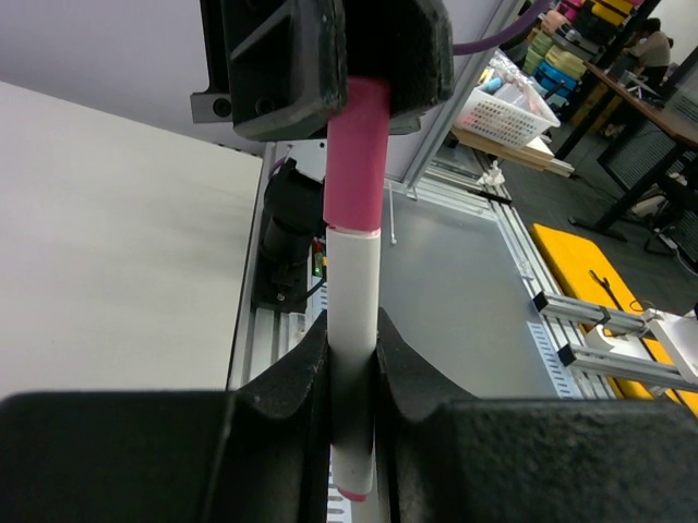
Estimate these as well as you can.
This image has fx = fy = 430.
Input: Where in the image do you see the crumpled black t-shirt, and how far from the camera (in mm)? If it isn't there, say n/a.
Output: n/a
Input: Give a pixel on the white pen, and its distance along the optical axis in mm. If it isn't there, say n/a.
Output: (354,316), 102 mm
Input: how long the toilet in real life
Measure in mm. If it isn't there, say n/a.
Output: n/a
